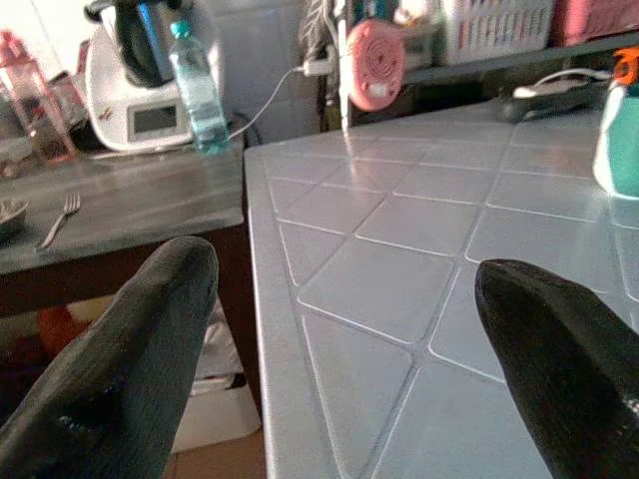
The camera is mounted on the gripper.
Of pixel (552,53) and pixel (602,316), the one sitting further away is pixel (552,53).
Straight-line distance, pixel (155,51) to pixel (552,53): 80.1 centimeters.
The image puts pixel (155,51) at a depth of 80.8 centimeters.
